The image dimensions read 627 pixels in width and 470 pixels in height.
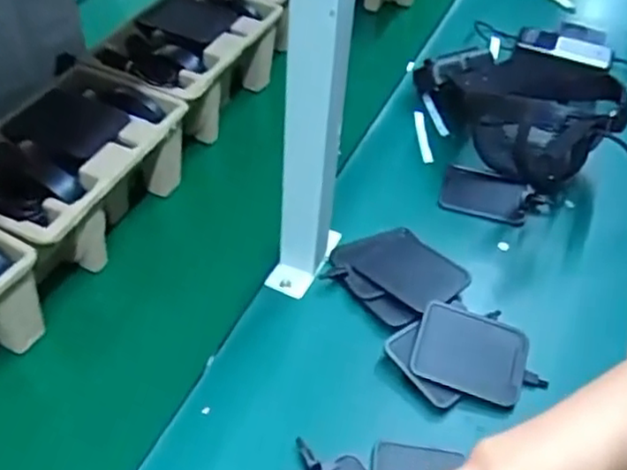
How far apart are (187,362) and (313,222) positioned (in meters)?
0.212

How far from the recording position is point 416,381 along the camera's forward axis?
1.991ft

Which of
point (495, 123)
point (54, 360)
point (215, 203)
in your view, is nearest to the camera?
point (54, 360)

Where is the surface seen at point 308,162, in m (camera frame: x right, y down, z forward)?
(-0.004, -0.065, 0.608)

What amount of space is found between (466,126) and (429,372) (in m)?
0.343

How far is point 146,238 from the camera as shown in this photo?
0.761m

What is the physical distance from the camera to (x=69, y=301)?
2.139 feet

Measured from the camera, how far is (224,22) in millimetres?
815

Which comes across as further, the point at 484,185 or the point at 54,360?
the point at 484,185

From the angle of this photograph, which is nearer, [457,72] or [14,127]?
[14,127]

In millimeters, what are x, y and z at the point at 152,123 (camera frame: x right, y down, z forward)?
(-165, -114, 693)

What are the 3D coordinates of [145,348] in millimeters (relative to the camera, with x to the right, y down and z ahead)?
(-172, 116, 692)

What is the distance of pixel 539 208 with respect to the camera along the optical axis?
78.6 cm

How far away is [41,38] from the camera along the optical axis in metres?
0.741

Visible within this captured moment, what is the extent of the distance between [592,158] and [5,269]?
2.182 feet

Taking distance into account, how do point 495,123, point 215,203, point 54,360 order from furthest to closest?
point 215,203, point 495,123, point 54,360

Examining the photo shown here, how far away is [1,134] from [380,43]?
0.749m

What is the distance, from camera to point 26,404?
60.3cm

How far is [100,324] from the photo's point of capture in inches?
26.23

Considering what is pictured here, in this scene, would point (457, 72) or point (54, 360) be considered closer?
point (54, 360)

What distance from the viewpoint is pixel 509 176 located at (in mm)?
820

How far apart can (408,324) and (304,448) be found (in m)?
0.156

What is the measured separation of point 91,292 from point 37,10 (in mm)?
307
